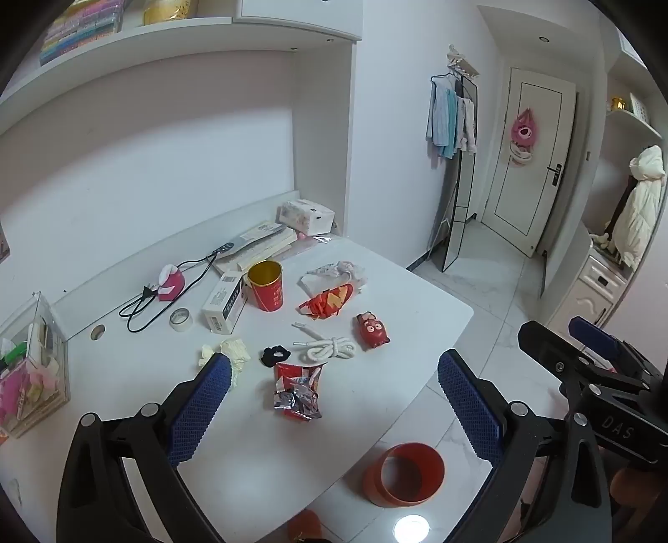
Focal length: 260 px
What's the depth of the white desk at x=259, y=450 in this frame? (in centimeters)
Approximately 28.9 cm
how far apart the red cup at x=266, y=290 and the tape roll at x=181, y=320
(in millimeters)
Approximately 194 mm
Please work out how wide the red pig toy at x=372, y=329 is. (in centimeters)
Approximately 4.4 cm
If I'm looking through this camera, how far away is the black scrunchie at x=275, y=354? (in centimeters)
Approximately 41.3 cm
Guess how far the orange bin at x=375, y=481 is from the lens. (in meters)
Approximately 0.612 m
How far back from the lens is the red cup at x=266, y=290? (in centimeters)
Approximately 44.7 cm
